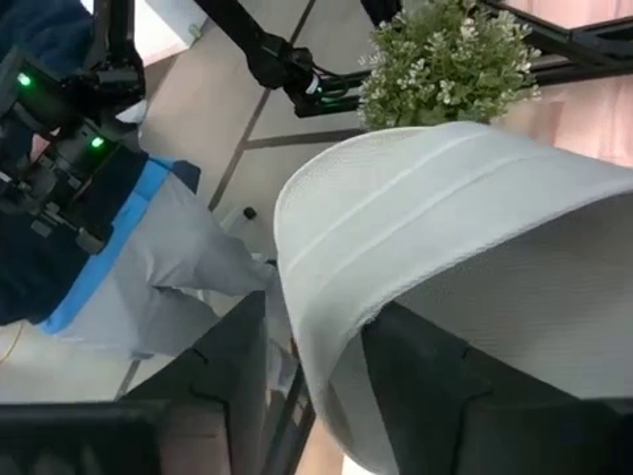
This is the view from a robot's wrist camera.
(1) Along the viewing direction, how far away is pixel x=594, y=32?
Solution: Roughly 21.6 inches.
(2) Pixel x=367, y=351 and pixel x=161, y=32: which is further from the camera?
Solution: pixel x=161, y=32
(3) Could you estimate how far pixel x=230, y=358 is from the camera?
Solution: I'd estimate 2.8 inches.
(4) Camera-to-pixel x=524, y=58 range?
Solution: 17.7 inches.
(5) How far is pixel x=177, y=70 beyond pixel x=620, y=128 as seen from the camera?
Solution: The gap is 134.0 inches.
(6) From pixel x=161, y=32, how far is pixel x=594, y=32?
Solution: About 151.6 inches apart.
